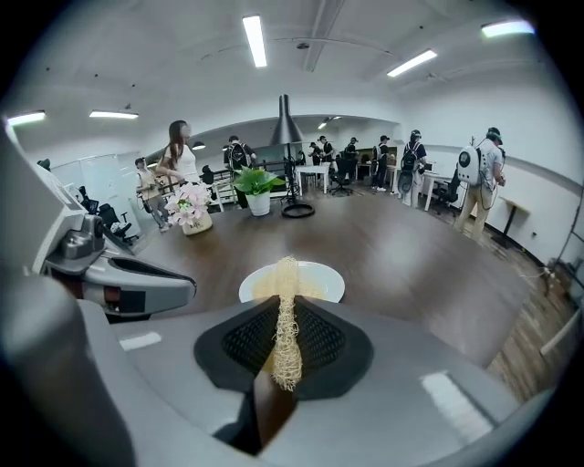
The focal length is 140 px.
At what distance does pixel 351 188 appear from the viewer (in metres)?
3.671

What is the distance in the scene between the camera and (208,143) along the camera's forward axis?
3.589 meters

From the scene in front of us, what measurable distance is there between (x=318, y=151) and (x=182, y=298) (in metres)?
4.729

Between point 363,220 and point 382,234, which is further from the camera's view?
point 363,220

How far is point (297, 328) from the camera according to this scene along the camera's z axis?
96 millimetres

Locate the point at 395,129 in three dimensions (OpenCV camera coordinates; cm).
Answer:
(309.3, -301.1, 290.9)

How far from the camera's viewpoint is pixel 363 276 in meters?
0.231

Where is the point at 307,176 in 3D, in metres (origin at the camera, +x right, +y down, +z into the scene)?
(0.555, -1.719, 4.128)

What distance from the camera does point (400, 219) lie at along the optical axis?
0.419m

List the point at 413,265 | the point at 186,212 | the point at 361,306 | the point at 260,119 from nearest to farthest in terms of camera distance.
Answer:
the point at 361,306 → the point at 413,265 → the point at 186,212 → the point at 260,119

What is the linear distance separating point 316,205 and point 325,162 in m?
3.980

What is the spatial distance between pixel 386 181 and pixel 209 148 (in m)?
5.577

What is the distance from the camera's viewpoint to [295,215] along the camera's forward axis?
519mm

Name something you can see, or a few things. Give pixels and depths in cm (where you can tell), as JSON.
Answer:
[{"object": "flat yellow loofah scrubber", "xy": [284, 318], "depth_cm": 9.9}, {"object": "plate", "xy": [320, 280]}]

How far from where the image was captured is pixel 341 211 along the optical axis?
53.5 cm

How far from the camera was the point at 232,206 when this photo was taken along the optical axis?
3.283 metres

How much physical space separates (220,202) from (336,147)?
13.177ft

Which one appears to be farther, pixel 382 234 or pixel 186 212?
pixel 186 212
